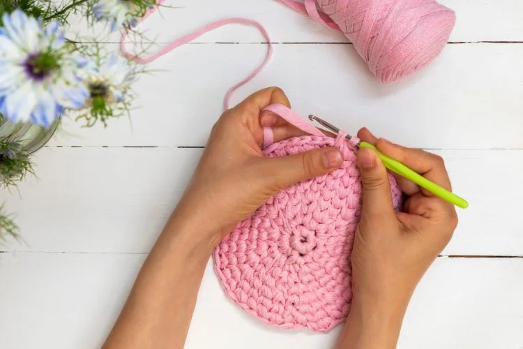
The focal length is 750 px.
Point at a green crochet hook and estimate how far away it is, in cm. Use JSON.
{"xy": [402, 169], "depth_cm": 57.8}
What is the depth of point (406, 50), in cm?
58.8
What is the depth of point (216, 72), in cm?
64.5
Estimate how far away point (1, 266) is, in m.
0.628
